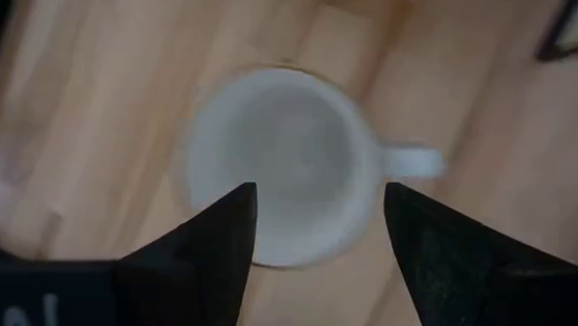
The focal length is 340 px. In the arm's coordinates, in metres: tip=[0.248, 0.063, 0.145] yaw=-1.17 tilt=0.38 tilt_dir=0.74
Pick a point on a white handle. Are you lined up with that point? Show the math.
White handle: at (415, 161)
Spot straight below the gripper: (335, 169)
Gap right in the picture ≈ 0.060 m
Gap up in the picture ≈ 0.006 m
Picture right, in the arm's axes = (cos(yaw), sin(yaw)) = (cos(-1.17), sin(-1.17)) = (0.390, -0.921)
Picture up, in the arm's axes = (-sin(yaw), cos(yaw)) = (0.921, 0.390)
Move = gap right × picture right + gap up × picture up = 0.060 × (0.390, -0.921) + 0.006 × (0.921, 0.390) = (0.029, -0.053) m
New position = tip + move = (0.248, 0.063) + (0.029, -0.053) = (0.277, 0.010) m
Length of the move = √(0.029² + (-0.053)²) = 0.060 m
Lined up (within 0.02 m)? 0.060 ≥ 0.02, so no
